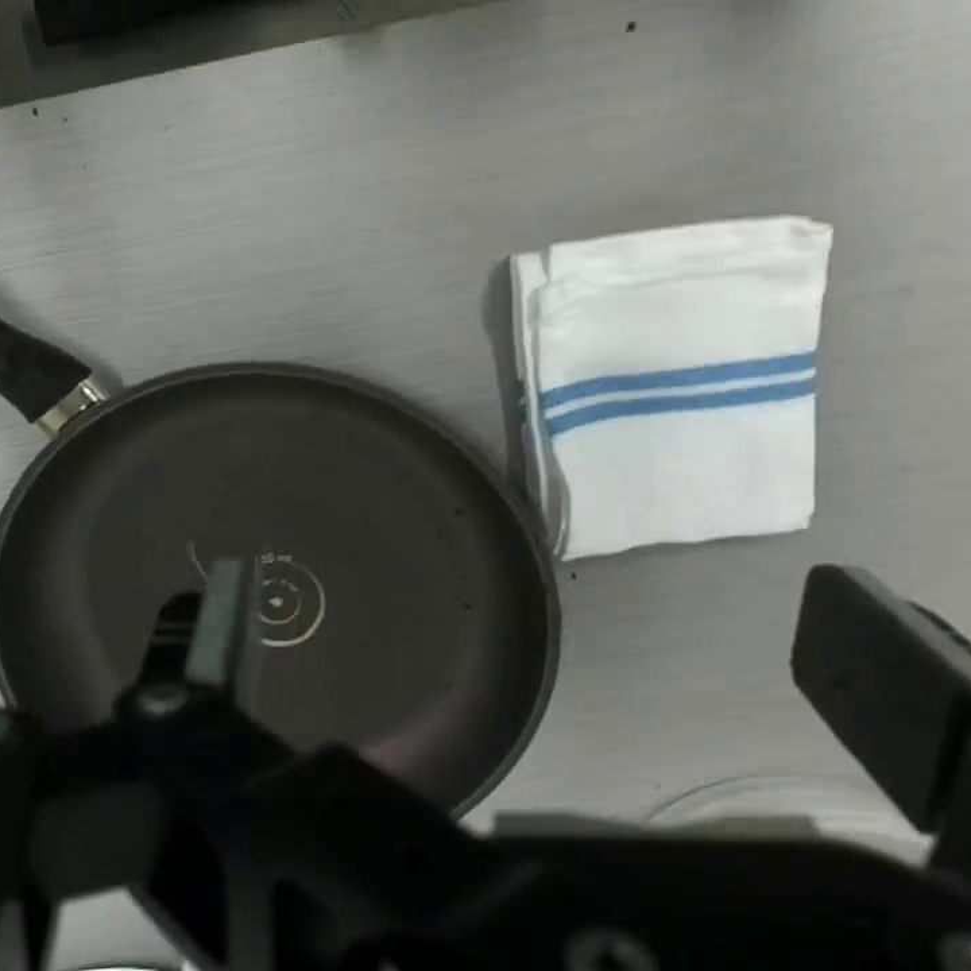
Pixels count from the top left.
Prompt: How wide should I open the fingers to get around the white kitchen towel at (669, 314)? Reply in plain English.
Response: Maybe 14.9 cm.

